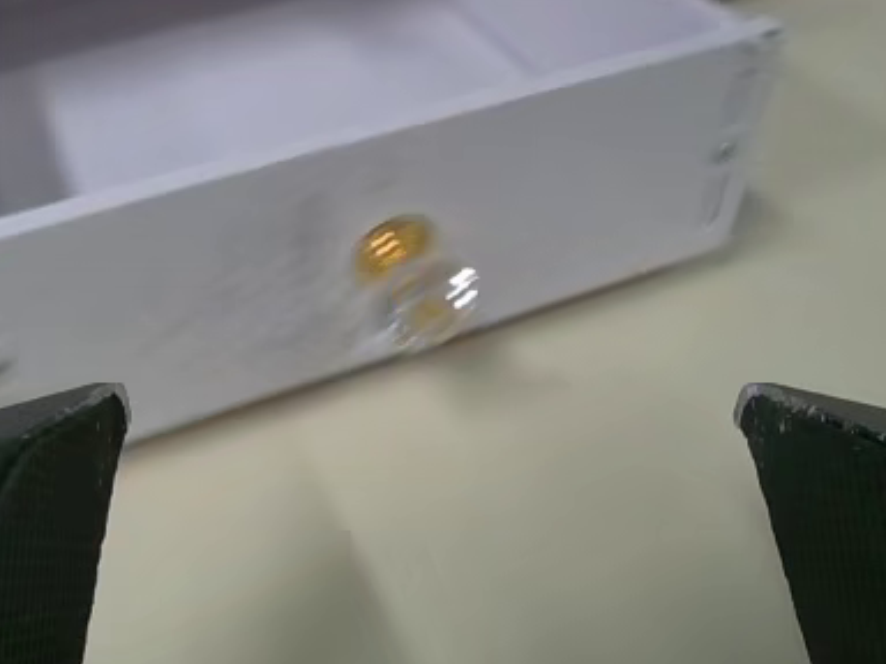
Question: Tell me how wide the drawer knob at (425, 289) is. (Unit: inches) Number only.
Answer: 0.7

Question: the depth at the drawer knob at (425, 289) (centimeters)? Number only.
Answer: 16.6

